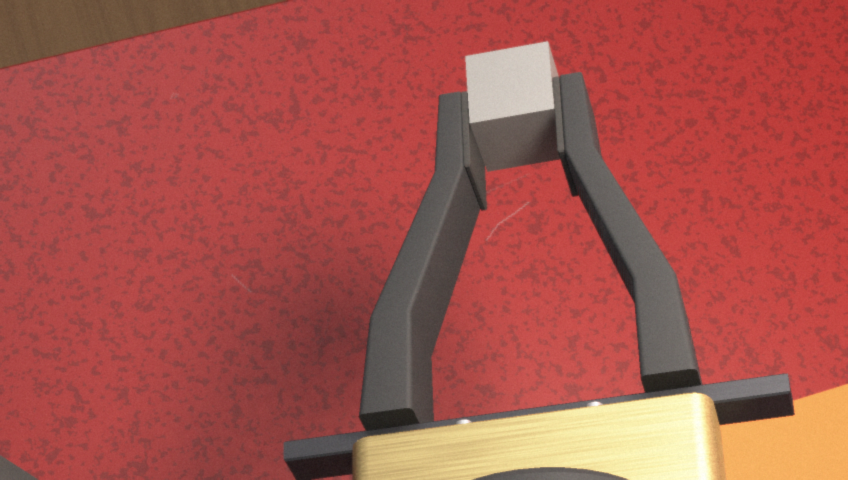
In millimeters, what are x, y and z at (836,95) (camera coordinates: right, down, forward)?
(152, -53, 854)

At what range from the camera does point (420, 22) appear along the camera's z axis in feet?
2.82

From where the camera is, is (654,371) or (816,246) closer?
(654,371)

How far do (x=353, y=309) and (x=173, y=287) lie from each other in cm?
6.2

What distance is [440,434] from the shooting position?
591mm

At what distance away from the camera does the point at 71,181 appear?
817 millimetres

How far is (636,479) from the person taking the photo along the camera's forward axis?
571mm

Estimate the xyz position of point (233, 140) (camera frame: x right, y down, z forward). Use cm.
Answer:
(-6.8, -3.6, 82.9)

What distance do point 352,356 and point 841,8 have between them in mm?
237

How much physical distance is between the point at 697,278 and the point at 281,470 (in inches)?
6.40

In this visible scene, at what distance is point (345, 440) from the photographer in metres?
0.60

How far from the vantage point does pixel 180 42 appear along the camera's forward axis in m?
0.85

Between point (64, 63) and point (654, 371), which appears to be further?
point (64, 63)

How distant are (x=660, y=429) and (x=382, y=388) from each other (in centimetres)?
7.4

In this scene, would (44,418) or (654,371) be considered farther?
(44,418)

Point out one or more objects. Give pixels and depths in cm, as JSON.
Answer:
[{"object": "block", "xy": [513, 105], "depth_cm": 64.6}]

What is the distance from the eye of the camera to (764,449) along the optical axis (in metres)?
0.78

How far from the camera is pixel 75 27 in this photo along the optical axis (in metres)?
1.84
